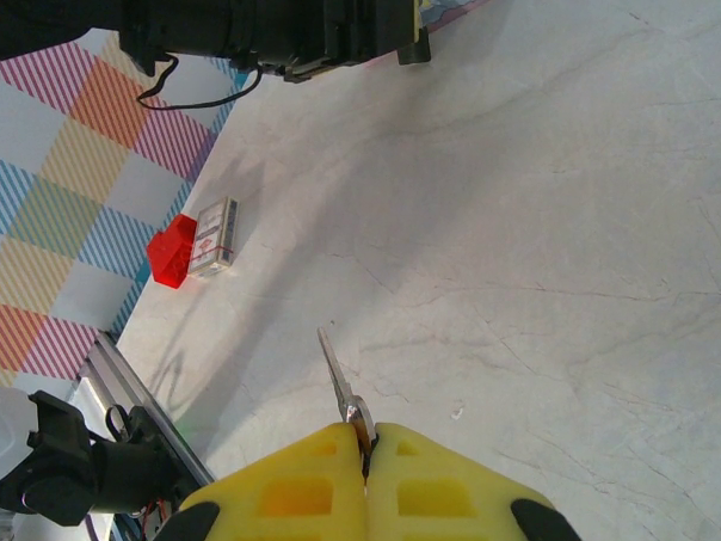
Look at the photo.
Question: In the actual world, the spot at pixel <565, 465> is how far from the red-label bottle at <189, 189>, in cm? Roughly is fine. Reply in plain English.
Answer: I can't spot any red-label bottle.

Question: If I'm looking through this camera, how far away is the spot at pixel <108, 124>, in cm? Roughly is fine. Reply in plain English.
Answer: Close to 64 centimetres.

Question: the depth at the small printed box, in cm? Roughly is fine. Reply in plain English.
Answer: That's 53 centimetres.

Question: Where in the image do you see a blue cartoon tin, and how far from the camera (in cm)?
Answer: I can't tell, because I don't see any blue cartoon tin.

